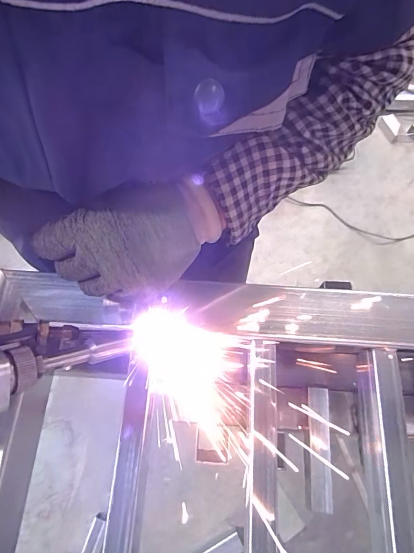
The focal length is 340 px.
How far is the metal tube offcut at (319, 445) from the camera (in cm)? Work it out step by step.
Opposite edges: (315, 387), (319, 512)
True size ≈ 11.7 cm
Apparent size = √((319 − 315)² + (512 − 387)²) = 125 px
Depth = focal length × true size ÷ apparent size = 340 × 11.7 ÷ 125 = 31.8 cm
